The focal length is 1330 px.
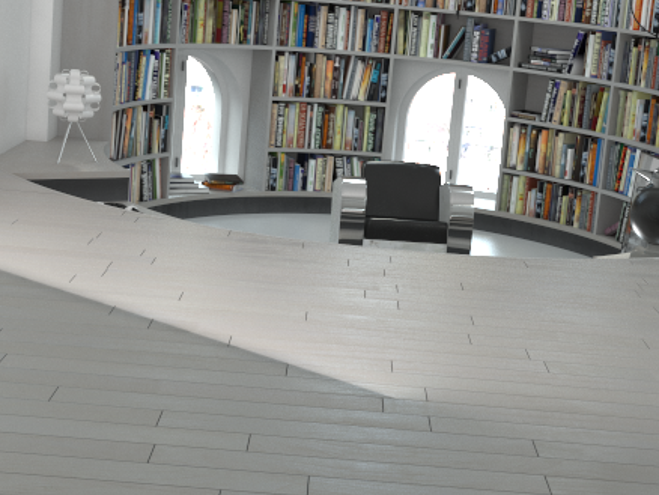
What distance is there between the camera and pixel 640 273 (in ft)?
19.8

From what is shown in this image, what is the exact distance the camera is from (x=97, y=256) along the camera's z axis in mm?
5484

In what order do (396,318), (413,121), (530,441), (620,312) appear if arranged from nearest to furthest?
(530,441) → (396,318) → (620,312) → (413,121)

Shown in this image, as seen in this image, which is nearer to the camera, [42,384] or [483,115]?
[42,384]

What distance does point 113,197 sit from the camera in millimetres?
7539

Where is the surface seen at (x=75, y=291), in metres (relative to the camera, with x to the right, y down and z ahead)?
(-0.93, 0.16, 4.93)

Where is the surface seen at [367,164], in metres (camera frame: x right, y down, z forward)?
(0.25, -0.54, 8.58)

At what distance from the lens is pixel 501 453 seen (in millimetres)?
3642

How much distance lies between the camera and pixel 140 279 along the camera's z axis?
17.0 feet

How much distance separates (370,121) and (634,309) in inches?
205

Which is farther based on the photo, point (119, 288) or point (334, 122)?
point (334, 122)

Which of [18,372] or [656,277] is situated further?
[656,277]

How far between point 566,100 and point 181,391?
6.39 meters

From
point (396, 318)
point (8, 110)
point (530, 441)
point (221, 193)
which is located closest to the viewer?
point (530, 441)

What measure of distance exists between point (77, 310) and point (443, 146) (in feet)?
98.4

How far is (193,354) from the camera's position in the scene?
4.30 m

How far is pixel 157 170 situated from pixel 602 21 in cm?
335

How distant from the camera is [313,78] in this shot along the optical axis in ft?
33.4

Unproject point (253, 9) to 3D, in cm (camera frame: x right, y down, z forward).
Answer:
(-57, -177, 990)

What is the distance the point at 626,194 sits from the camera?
9308 mm

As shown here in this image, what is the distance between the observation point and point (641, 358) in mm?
4659

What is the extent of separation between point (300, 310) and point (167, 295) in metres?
0.50

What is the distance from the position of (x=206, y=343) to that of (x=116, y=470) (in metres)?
1.13
